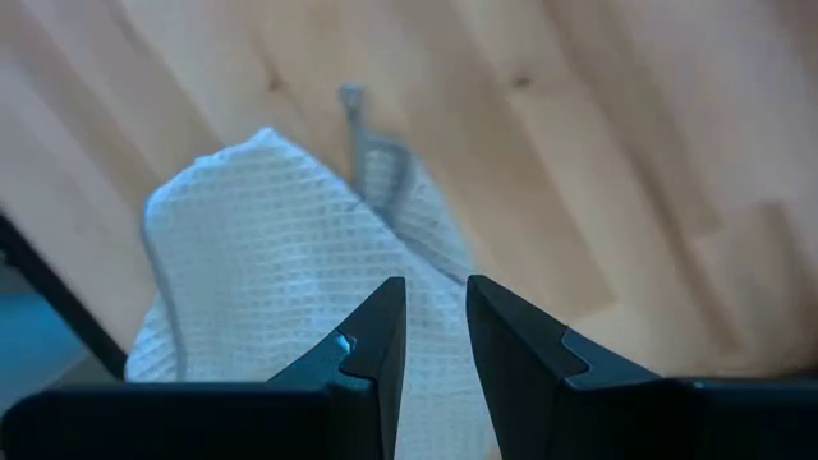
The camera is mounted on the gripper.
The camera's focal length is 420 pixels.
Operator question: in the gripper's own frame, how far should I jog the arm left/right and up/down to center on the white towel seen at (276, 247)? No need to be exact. 79 mm left, 28 mm down
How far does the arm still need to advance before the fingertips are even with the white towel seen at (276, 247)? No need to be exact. About 100 mm
